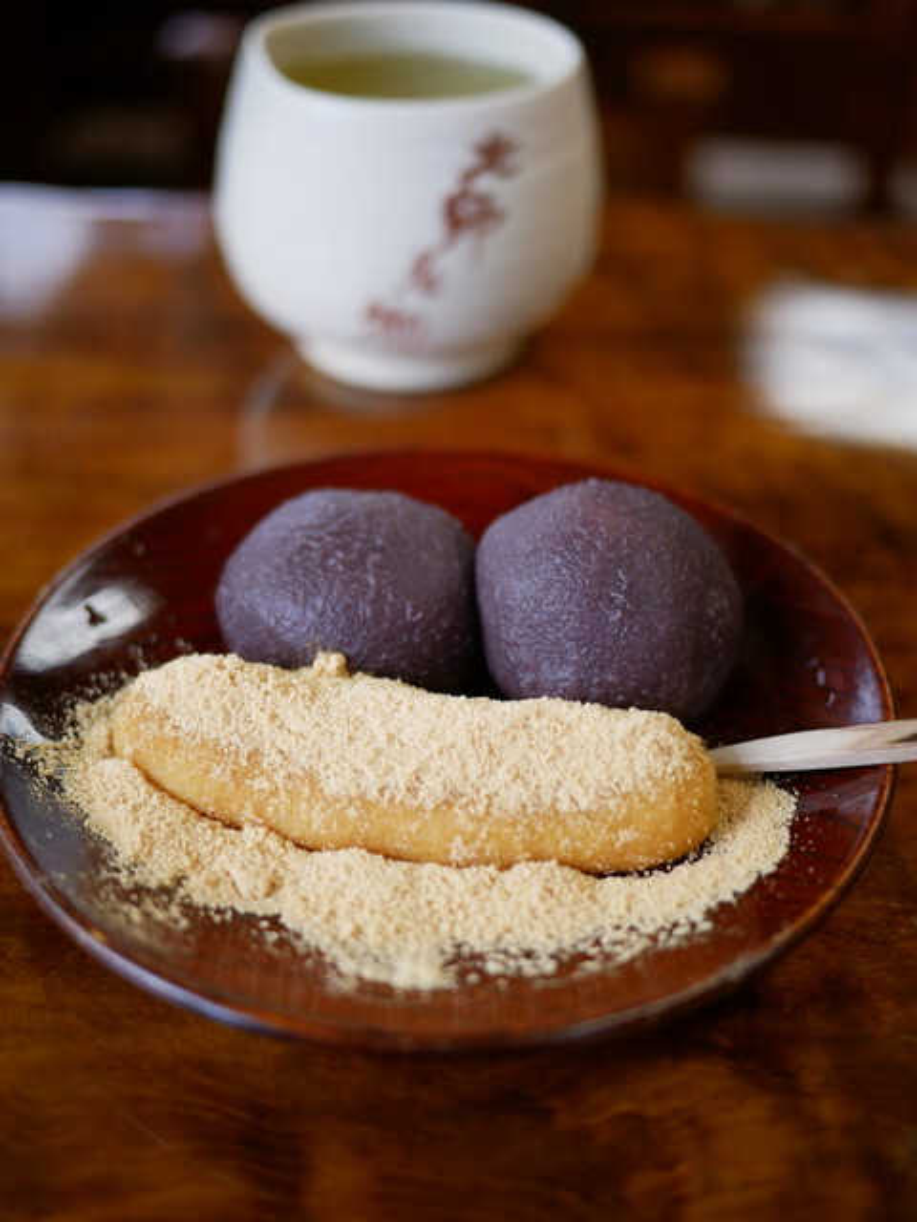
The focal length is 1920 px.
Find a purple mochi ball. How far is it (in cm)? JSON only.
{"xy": [608, 600], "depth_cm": 32.9}
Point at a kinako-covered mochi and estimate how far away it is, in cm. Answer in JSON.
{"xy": [417, 764], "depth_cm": 30.9}
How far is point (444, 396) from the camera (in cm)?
45.5
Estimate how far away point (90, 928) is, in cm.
28.2
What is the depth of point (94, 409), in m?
0.448
